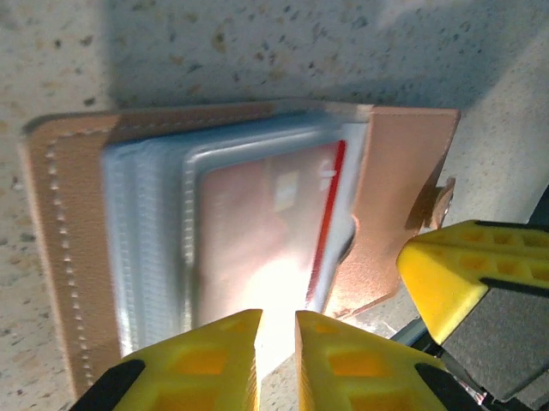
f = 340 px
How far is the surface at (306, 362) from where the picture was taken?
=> 6.4 centimetres.
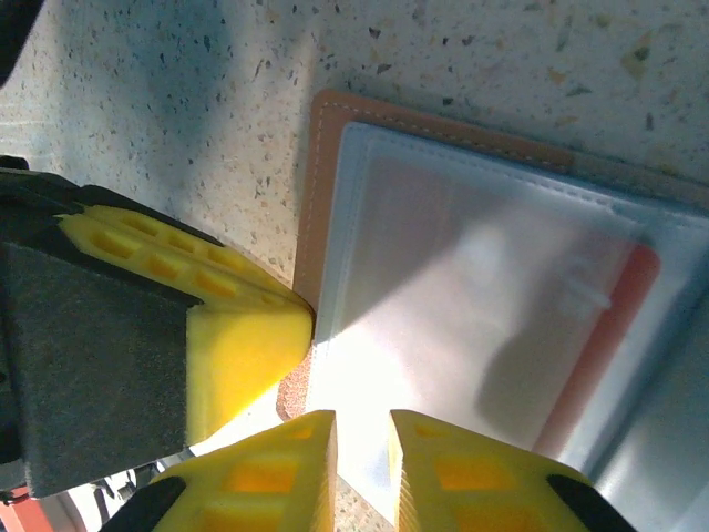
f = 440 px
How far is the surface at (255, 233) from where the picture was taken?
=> 14.0 centimetres.
